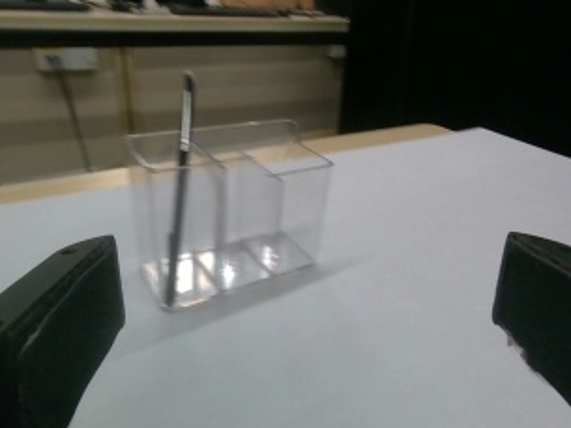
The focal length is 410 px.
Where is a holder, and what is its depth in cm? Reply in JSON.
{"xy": [246, 191], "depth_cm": 25.0}
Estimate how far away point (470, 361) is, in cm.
24.7
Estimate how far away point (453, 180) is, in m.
0.49
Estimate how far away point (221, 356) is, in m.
0.24
